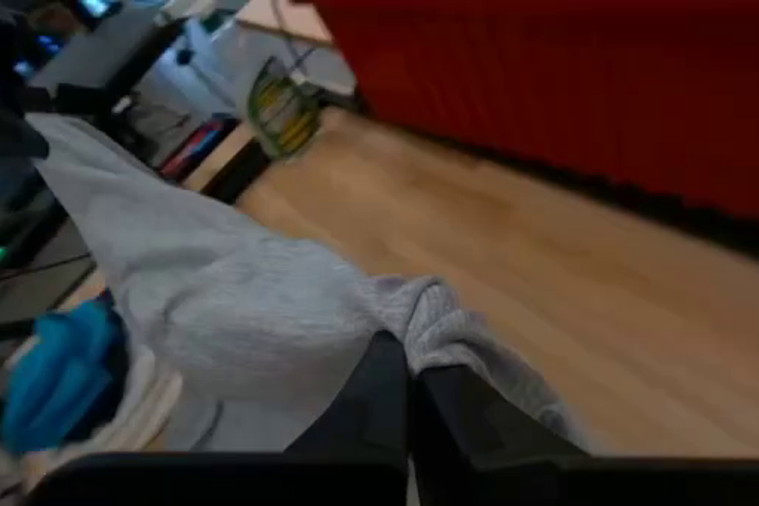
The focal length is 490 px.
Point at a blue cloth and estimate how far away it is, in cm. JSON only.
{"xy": [60, 380], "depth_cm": 54.9}
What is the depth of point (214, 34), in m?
0.634
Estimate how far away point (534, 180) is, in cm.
53.4
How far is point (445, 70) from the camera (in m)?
0.478
